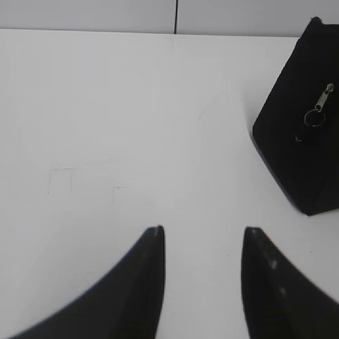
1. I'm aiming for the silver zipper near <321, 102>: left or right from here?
Right
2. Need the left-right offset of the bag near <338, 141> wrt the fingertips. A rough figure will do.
Right: 14 cm
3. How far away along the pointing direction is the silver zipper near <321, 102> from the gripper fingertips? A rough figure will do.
~27 cm
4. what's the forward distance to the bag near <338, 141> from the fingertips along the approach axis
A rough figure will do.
~24 cm
